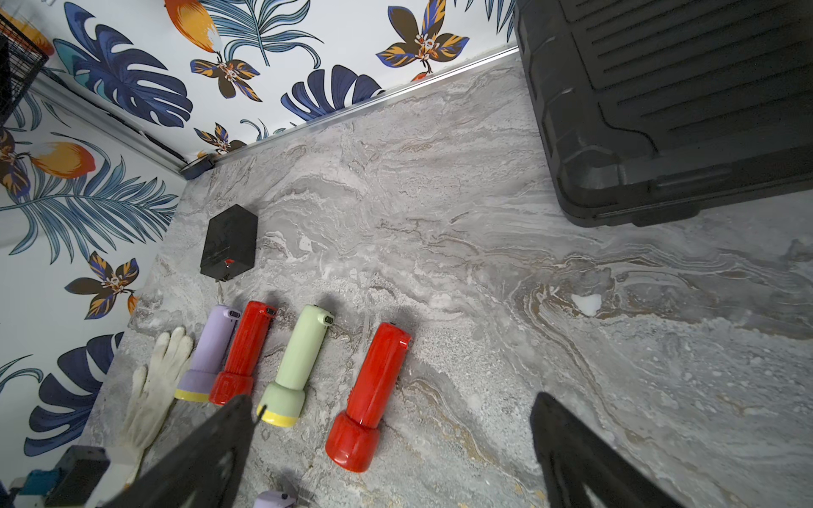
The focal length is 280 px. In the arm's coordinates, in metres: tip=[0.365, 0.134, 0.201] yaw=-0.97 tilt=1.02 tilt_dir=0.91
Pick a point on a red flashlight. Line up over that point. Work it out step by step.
Red flashlight: at (351, 443)
Spot straight below the gripper: (490, 411)
Error right in the picture ≈ -0.116 m
Error up in the picture ≈ -0.025 m
Picture right, in the arm's axes = (cos(yaw), sin(yaw)) = (cos(-0.97), sin(-0.97)) = (0.565, -0.825)
Picture up, in the arm's axes = (-sin(yaw), cos(yaw)) = (0.825, 0.565)
Move = error right × picture right + error up × picture up = -0.116 × (0.565, -0.825) + (-0.025) × (0.825, 0.565) = (-0.086, 0.082) m
Target = tip + move = (0.365, 0.134) + (-0.086, 0.082) = (0.279, 0.216) m
Length of the move = √((-0.086)² + 0.082²) = 0.119 m
Lined up already (within 0.02 m)? 0.119 ≥ 0.02, so no
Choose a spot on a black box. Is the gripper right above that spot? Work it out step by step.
Black box: at (230, 247)
Spot straight below the gripper: (490, 411)
Error right in the picture ≈ -0.355 m
Error up in the picture ≈ 0.204 m
Picture right, in the arm's axes = (cos(yaw), sin(yaw)) = (cos(-0.97), sin(-0.97)) = (0.565, -0.825)
Picture up, in the arm's axes = (-sin(yaw), cos(yaw)) = (0.825, 0.565)
Move = error right × picture right + error up × picture up = -0.355 × (0.565, -0.825) + 0.204 × (0.825, 0.565) = (-0.032, 0.408) m
Target = tip + move = (0.365, 0.134) + (-0.032, 0.408) = (0.333, 0.542) m
Length of the move = √((-0.032)² + 0.408²) = 0.409 m
Lined up (within 0.02 m)? 0.409 ≥ 0.02, so no
